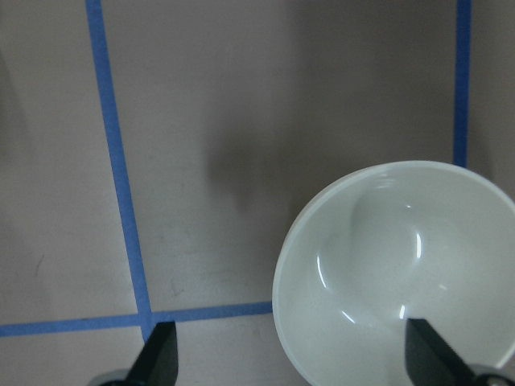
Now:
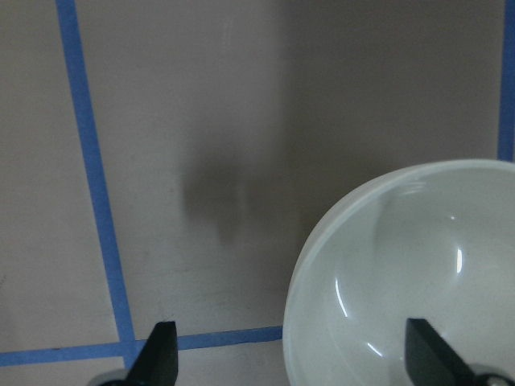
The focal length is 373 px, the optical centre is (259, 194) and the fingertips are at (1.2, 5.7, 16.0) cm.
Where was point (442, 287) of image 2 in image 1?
[408, 268]
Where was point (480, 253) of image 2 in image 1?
[438, 240]
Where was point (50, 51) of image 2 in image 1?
[83, 70]
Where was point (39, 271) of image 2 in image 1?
[71, 252]
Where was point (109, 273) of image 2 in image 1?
[129, 254]
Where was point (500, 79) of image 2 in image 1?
[455, 94]
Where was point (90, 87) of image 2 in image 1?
[116, 99]
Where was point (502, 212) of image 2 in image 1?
[455, 206]
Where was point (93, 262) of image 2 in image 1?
[117, 245]
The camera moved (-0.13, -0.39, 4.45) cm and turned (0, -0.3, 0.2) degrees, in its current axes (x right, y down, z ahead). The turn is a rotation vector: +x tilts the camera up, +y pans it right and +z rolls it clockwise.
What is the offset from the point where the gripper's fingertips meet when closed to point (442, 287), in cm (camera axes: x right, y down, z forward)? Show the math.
In image 1: (408, 268)
Lens distortion: small
With the camera's turn undone = (408, 268) rotated by (0, 0.3, -0.2) degrees = (411, 268)
Parallax in x = 411 - 442 = -31 px
Pixels from centre = 411 - 259 = 152 px
Depth = (focal length * move right - pixels from centre * move ahead) / parallax = (373 * (-0.13) - 152 * 4.45) / (-31) = (-48.49 - 676.4) / (-31) = -724.89 / (-31) = 23.4 cm
Right of the camera = (x - centre x) * depth / focal length = (442 - 259) * 23.4 / 373 = 11.5 cm
Down from the camera = (y - centre y) * depth / focal length = (287 - 194) * 23.4 / 373 = 5.8 cm
From the fingertips = (right, down, depth) - fingertips = (11.5, 5.8, 23.4) - (1.2, 5.7, 16.0) = (10.3, 0.1, 7.4) cm
If I closed now, would that point be between the fingertips? no
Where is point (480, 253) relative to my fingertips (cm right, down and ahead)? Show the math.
In image 1: (438, 240)
Lens distortion: small
With the camera's turn undone = (438, 240) rotated by (0, 0.3, -0.2) degrees = (441, 239)
Parallax in x = 441 - 480 = -39 px
Pixels from centre = 441 - 259 = 182 px
Depth = (focal length * move right - pixels from centre * move ahead) / parallax = (373 * (-0.13) - 182 * 4.45) / (-39) = (-48.49 - 809.9) / (-39) = -858.39 / (-39) = 22.0 cm
Right of the camera = (x - centre x) * depth / focal length = (480 - 259) * 22.0 / 373 = 13.0 cm
Down from the camera = (y - centre y) * depth / focal length = (253 - 194) * 22.0 / 373 = 3.5 cm
From the fingertips = (right, down, depth) - fingertips = (13.0, 3.5, 22.0) - (1.2, 5.7, 16.0) = (11.8, -2.2, 6.0) cm
If I closed now, would that point be between the fingertips? no
